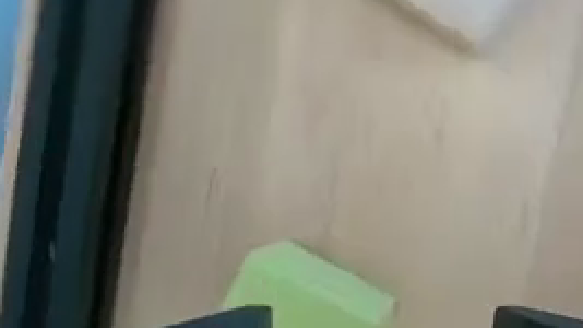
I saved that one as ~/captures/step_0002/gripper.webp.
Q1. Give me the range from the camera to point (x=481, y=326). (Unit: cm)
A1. ~15.8 cm.

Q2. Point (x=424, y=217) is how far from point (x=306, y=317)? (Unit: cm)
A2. ~3.7 cm.

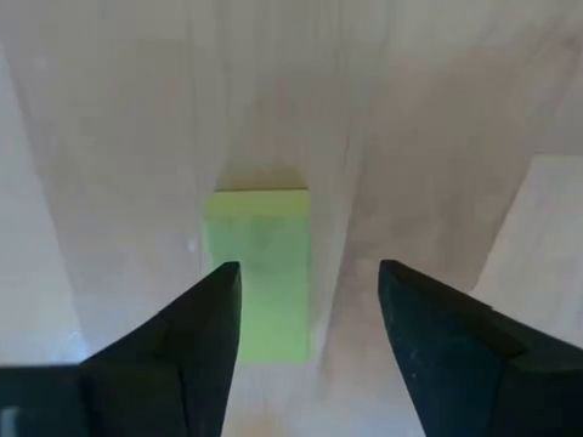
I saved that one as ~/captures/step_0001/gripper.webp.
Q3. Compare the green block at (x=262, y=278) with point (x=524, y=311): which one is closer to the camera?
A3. The green block at (x=262, y=278).

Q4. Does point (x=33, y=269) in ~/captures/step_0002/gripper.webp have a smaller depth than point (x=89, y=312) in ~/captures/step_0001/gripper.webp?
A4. No.

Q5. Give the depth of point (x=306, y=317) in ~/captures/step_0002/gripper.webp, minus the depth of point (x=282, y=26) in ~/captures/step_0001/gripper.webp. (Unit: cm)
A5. 5.8 cm.

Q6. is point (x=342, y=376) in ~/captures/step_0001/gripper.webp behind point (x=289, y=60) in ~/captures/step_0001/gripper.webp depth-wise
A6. Yes.

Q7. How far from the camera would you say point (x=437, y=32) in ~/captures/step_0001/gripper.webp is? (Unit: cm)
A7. ~9.3 cm.

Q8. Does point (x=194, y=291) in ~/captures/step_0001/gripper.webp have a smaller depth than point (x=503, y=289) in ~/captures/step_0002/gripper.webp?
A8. Yes.

